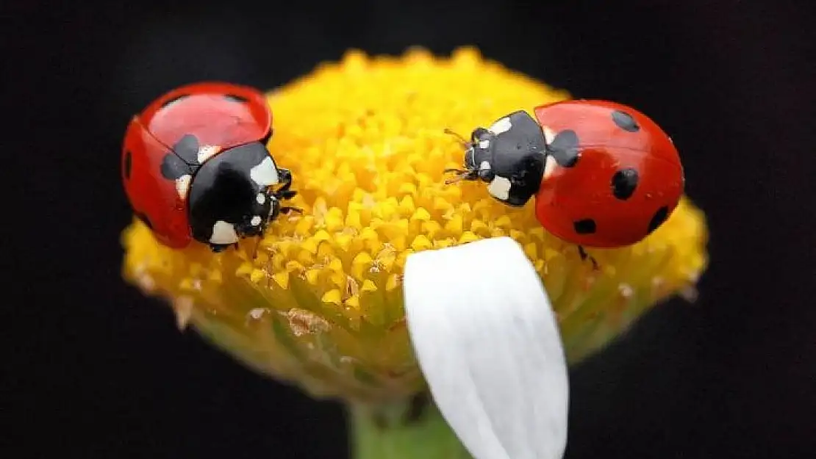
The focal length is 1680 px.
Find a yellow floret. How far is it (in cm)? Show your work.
Location: (384, 219)
Endpoints: (127, 264), (686, 199)
Apparent size = sqrt((686 - 127)^2 + (264 - 199)^2) = 563 px
Physical size ≈ 1.8 cm
Depth = focal length * physical size / apparent size = 1680 * 1.8 / 563 = 5.4 cm
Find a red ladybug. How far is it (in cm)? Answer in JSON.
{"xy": [581, 170], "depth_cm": 5.3}
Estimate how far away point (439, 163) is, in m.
0.06
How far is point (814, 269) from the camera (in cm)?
7.0
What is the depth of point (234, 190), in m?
0.05
